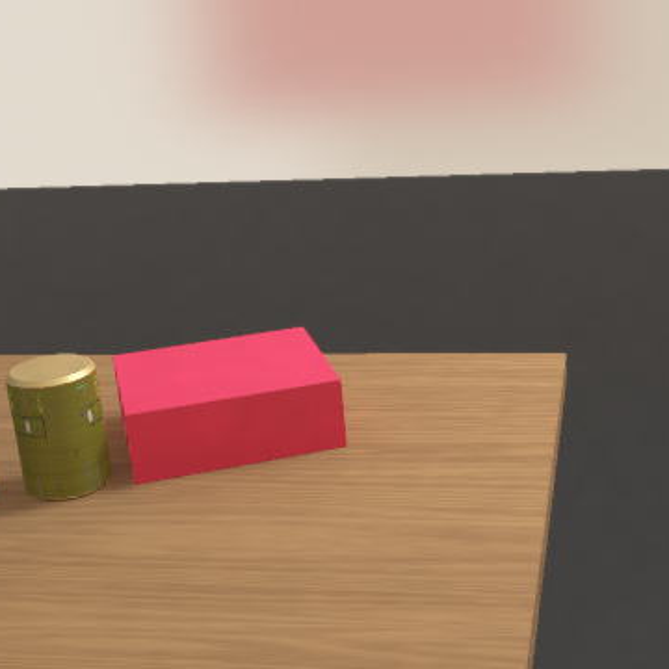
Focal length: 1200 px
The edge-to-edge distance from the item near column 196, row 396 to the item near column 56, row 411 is 1.7 cm.
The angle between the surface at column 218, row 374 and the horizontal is 0°.
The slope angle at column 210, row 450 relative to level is 90°.
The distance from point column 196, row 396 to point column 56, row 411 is 12.0 cm.
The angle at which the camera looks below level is 18°.
